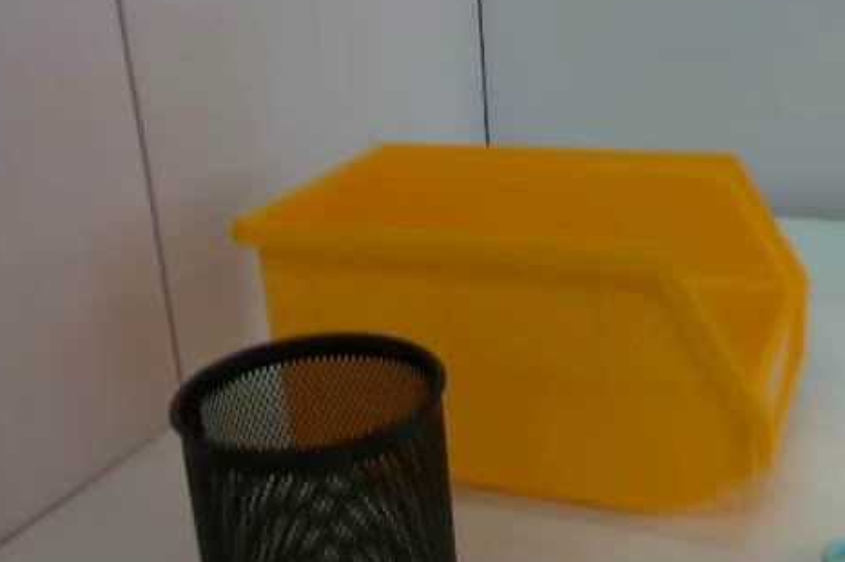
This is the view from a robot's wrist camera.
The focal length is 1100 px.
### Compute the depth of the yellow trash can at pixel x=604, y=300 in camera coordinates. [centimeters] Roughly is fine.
Around 41 cm.

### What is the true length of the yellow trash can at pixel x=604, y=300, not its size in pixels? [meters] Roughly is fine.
I'd guess 0.24 m.

